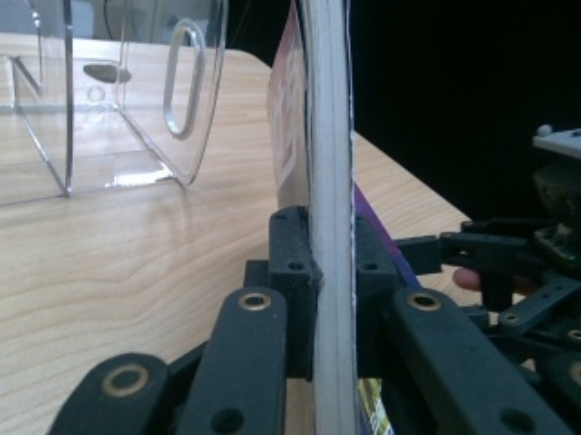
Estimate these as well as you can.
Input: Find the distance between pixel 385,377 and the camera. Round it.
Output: Somewhere near 0.08 meters.
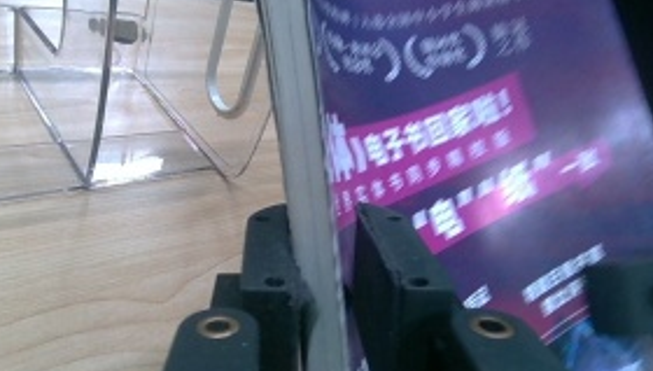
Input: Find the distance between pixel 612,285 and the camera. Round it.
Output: Somewhere near 0.17 meters.
